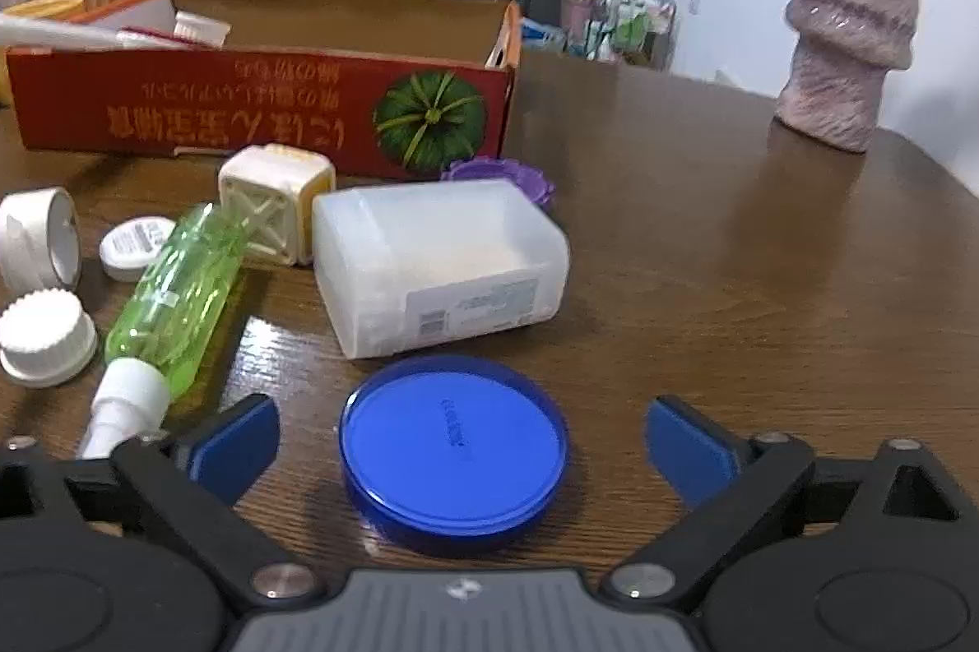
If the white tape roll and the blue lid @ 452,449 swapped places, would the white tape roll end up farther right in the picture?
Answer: Yes
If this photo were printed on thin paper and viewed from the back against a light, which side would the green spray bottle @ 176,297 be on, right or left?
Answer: Right
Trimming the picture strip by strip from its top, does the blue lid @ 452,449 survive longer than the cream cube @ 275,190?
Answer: Yes
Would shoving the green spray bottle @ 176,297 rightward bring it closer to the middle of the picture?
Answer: Yes
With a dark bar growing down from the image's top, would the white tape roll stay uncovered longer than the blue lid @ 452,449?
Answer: No
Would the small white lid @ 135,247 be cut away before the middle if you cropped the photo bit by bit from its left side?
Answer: Yes
